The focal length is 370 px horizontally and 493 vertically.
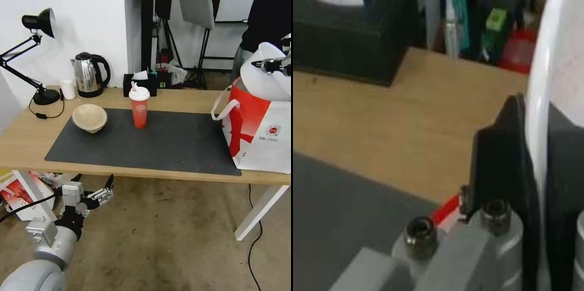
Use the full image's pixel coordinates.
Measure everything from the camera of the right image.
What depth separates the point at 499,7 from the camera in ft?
3.78

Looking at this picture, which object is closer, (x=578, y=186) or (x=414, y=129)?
(x=578, y=186)

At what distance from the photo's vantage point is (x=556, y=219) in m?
0.09

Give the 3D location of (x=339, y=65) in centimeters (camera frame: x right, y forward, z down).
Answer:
(-17.6, 70.2, -11.0)

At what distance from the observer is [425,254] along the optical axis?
89 mm

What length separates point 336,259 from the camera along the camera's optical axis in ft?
1.68

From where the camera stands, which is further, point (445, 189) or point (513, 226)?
point (445, 189)

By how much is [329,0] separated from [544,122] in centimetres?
65.1

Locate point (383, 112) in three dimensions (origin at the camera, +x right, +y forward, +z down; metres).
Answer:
(-0.093, 0.662, -0.044)

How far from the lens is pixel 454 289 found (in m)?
0.07

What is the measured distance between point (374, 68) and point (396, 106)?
6.8cm

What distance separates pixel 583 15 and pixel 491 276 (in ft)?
0.40

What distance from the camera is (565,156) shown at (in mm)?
103

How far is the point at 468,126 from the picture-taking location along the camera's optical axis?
0.62 m

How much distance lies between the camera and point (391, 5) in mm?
675

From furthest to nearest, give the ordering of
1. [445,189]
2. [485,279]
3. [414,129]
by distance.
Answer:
[414,129], [445,189], [485,279]

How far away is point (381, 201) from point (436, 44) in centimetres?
62.2

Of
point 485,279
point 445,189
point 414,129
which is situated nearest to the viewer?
point 485,279

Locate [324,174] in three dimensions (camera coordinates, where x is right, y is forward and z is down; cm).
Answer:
(-17.0, 59.5, 3.1)

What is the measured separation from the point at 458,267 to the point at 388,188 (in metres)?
0.50

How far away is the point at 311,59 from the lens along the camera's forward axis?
2.339 feet

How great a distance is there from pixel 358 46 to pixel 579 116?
0.54 meters

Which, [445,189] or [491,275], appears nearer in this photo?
[491,275]
